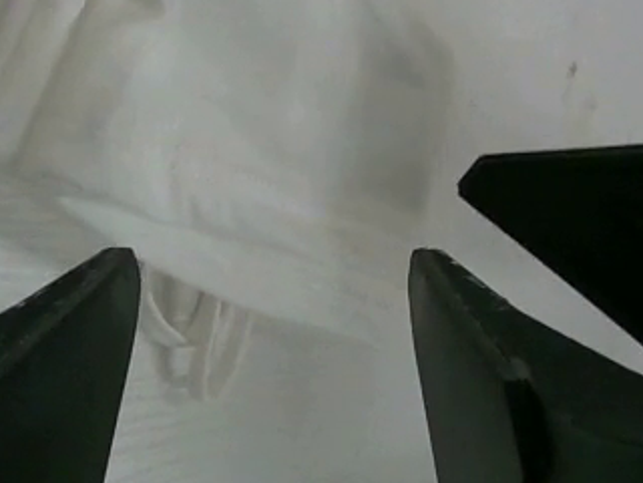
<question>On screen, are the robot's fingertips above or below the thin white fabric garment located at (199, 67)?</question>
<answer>Below</answer>
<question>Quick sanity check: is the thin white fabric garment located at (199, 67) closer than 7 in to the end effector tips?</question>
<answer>Yes</answer>
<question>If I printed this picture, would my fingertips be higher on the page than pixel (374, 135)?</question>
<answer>No</answer>
